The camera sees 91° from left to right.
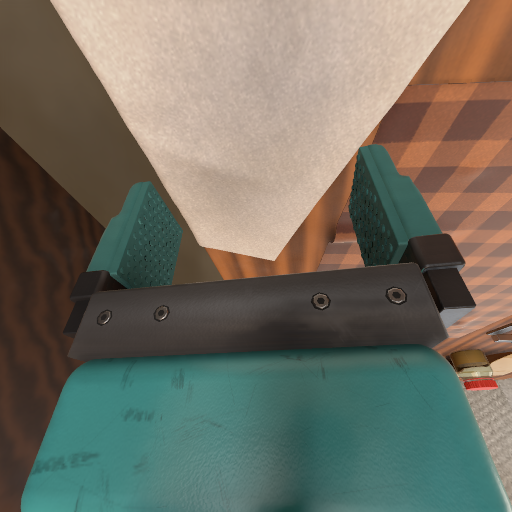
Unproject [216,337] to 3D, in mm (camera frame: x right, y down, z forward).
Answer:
(-10, 20, 63)

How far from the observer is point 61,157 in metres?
0.488

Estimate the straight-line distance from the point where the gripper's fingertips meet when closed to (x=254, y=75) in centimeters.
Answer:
7.8

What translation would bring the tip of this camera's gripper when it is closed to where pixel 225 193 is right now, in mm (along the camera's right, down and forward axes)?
(-27, -24, 93)

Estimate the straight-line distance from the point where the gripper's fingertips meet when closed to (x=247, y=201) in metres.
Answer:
0.103

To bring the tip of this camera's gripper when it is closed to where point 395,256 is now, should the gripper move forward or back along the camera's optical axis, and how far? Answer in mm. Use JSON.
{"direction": "back", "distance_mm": 47}

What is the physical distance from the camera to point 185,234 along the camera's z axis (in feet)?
3.347

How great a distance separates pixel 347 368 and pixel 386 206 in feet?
0.188

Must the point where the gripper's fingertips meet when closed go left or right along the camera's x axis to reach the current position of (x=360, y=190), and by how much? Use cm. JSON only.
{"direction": "right", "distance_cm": 4.6}

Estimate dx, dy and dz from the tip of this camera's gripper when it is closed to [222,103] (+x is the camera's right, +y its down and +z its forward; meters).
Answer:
(-0.021, -0.067, 0.032)

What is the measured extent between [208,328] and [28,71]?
642 mm

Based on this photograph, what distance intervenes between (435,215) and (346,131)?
0.140 m

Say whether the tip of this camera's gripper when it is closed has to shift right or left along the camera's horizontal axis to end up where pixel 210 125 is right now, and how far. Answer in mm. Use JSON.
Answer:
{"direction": "left", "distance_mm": 31}

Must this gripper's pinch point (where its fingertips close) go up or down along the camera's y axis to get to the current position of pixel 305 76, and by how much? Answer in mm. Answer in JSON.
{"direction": "up", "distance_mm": 75}

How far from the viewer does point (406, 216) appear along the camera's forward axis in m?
0.080

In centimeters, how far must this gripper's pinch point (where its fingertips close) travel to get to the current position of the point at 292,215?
12.2

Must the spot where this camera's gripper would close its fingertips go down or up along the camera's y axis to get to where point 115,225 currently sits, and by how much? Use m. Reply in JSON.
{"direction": "down", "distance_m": 0.018}

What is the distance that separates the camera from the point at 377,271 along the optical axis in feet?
0.212

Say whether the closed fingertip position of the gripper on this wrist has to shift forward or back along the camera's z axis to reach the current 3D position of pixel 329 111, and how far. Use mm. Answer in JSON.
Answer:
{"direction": "forward", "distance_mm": 36}

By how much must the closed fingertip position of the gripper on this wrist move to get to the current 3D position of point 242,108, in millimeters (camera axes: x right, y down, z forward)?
(-9, -65, 34)
